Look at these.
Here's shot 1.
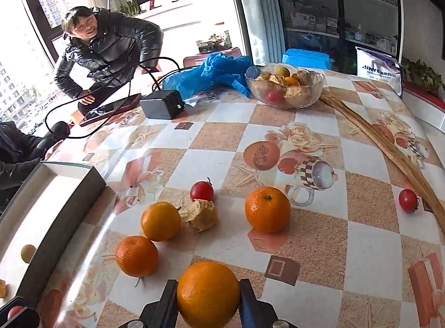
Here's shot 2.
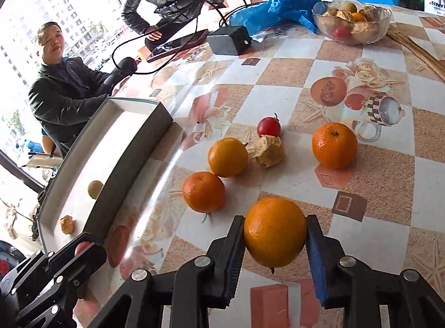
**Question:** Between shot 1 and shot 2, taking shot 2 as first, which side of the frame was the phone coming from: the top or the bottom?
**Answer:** the top

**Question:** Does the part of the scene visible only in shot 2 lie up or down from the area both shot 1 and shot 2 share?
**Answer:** down

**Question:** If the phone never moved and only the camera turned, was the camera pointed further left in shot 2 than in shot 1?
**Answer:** yes

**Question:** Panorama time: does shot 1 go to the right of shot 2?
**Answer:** yes

